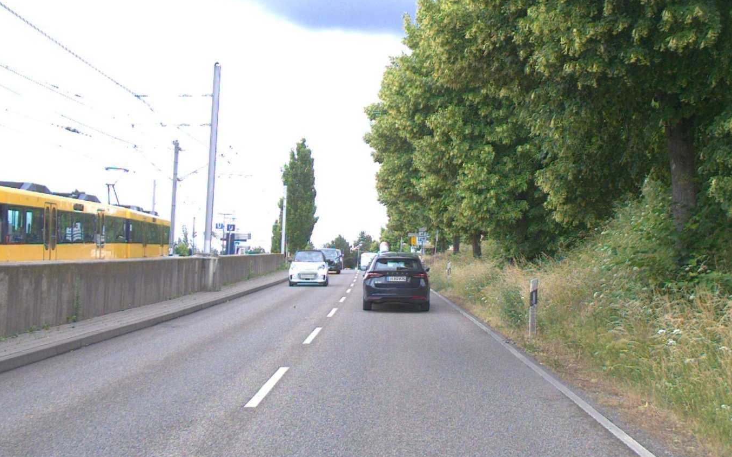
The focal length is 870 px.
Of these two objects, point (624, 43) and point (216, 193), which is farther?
point (216, 193)

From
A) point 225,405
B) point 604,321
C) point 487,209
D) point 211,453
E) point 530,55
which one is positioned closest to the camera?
point 211,453

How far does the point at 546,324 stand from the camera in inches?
610

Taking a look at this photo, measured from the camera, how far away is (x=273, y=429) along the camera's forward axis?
7.57 meters

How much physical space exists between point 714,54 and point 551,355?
460cm

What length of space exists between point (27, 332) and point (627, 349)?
9.19 meters

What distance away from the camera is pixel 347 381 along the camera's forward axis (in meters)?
10.5

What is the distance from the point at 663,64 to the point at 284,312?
12470 millimetres

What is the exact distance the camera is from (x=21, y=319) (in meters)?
13.9

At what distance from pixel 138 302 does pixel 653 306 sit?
12633 millimetres

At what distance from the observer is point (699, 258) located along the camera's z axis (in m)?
12.4

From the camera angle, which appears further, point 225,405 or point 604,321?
point 604,321

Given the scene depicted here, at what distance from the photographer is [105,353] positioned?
1333 cm

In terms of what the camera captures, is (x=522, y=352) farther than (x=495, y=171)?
No

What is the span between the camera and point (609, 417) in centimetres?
811

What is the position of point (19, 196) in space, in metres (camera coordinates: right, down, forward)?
(-11.06, -0.98, 28.57)

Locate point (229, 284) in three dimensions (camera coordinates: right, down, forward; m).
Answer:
(-5.07, 2.01, 32.88)

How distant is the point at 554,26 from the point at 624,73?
3.45 feet

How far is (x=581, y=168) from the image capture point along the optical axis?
14395 mm

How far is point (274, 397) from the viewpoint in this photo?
927 cm

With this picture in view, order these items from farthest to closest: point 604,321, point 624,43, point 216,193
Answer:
point 216,193
point 604,321
point 624,43

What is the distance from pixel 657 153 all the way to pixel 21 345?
11.2 meters

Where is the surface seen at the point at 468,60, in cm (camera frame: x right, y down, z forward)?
(146, -228, 1238)
